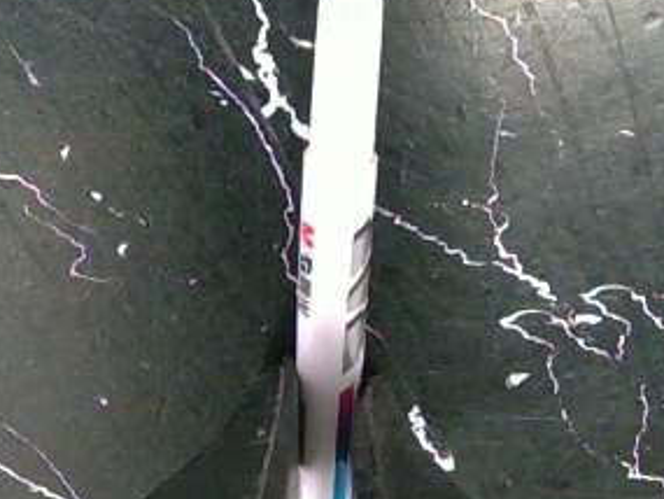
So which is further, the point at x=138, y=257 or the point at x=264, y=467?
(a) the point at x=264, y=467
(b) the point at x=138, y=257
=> b
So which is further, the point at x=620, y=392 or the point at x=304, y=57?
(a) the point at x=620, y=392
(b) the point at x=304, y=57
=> a
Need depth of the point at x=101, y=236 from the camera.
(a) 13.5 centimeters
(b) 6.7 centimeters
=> a
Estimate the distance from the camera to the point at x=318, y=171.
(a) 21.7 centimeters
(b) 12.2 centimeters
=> b
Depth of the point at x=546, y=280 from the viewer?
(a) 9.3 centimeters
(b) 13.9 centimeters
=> b
